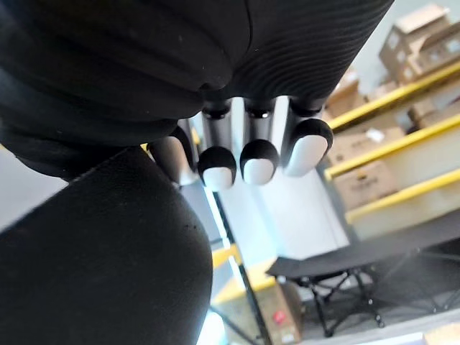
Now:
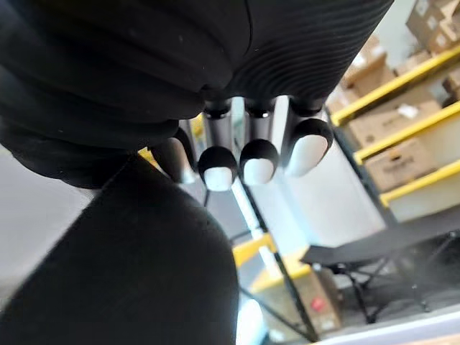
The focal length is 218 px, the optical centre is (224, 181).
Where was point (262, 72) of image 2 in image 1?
on the gripper
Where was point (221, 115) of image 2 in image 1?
on the gripper
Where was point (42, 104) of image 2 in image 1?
on the gripper
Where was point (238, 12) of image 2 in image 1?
on the gripper
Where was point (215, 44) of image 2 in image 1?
on the gripper
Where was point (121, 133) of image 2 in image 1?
on the gripper
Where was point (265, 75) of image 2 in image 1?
on the gripper
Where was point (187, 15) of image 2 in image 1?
on the gripper
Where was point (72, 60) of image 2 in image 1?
on the gripper
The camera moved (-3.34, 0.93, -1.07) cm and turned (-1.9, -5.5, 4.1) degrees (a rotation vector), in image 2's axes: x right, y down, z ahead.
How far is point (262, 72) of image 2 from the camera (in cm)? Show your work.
Match in image 1: it moves with the camera, so can't triangulate
Estimated depth ≈ 7.8 cm
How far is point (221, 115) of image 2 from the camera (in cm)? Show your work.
Match in image 1: it moves with the camera, so can't triangulate
Estimated depth ≈ 11.8 cm
